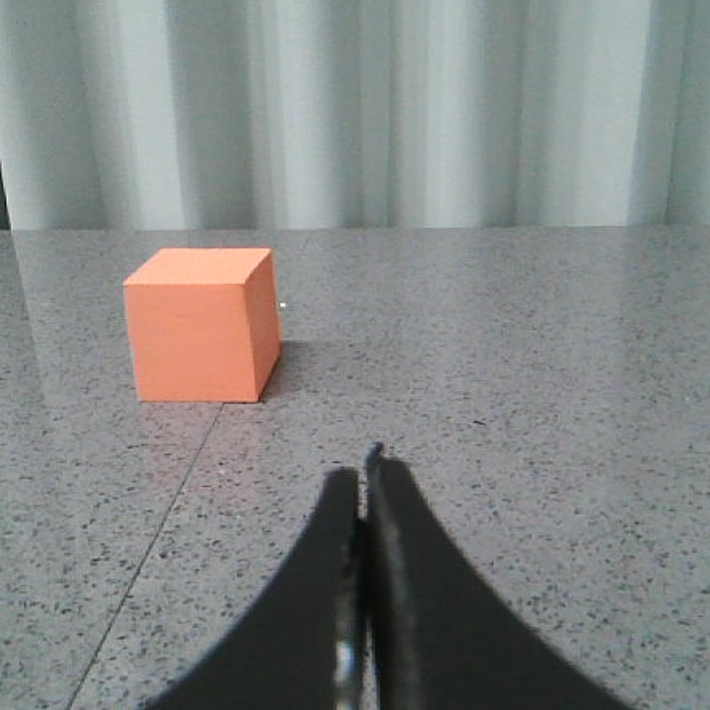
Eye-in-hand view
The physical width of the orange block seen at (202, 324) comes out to 0.083 meters.
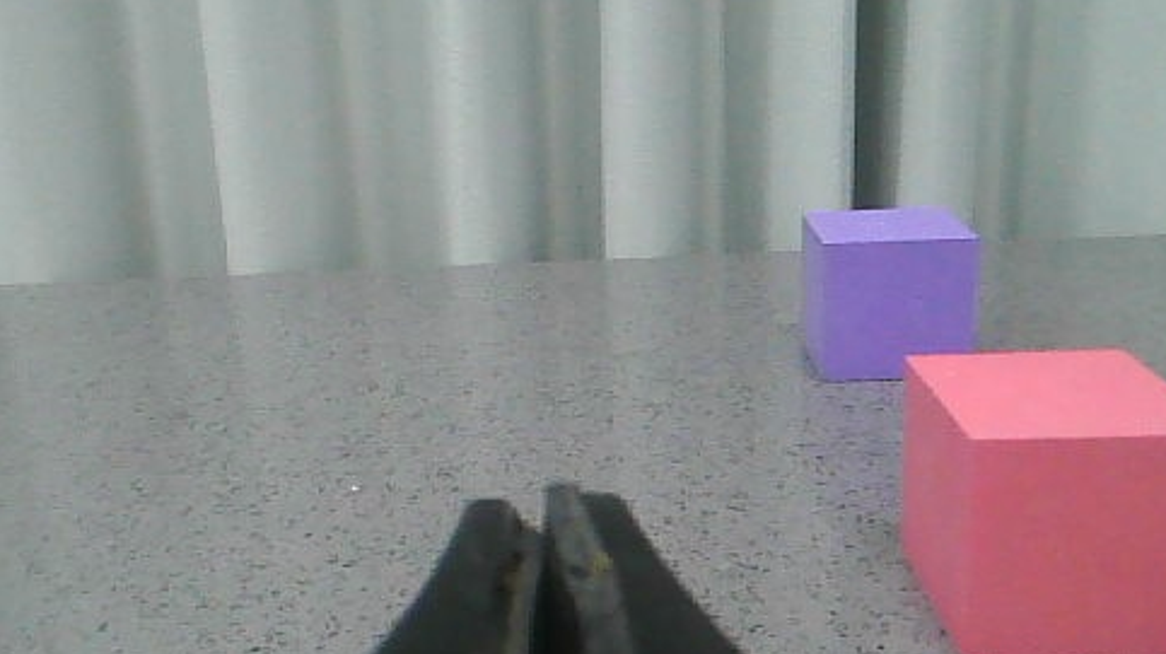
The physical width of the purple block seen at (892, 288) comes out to 0.068 meters.
